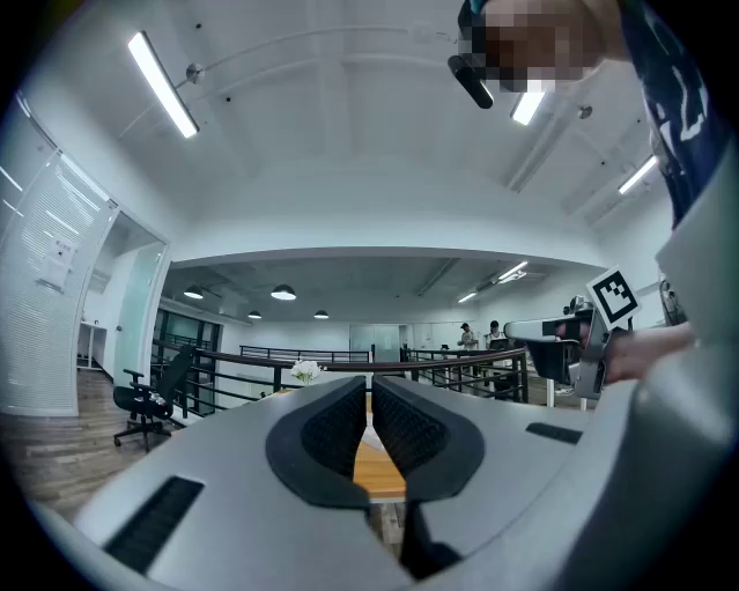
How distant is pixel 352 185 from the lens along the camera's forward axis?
80.72 inches

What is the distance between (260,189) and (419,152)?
238.1 centimetres

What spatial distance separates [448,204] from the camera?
2.011 m

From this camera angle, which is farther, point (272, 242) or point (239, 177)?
point (239, 177)

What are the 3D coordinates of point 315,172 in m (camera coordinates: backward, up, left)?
(-2.115, 1.738, 0.766)

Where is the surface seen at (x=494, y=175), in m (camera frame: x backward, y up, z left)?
(-2.228, 2.022, -2.107)

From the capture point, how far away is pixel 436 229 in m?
1.877

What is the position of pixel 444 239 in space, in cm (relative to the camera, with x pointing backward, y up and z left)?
(-183.0, 62.4, -84.5)

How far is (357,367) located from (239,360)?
1.195 m

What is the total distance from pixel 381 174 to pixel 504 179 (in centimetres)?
220.6

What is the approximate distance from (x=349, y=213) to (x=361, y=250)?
49.9 cm

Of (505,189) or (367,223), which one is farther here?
(505,189)

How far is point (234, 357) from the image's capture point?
4.825ft

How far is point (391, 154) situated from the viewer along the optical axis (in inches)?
85.19

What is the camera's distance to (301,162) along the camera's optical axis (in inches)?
85.82

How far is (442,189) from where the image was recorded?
6.842 ft

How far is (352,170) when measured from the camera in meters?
2.127

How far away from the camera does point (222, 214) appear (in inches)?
77.15

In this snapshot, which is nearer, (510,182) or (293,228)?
(293,228)

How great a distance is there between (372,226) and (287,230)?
0.989 meters

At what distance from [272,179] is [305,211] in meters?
0.950
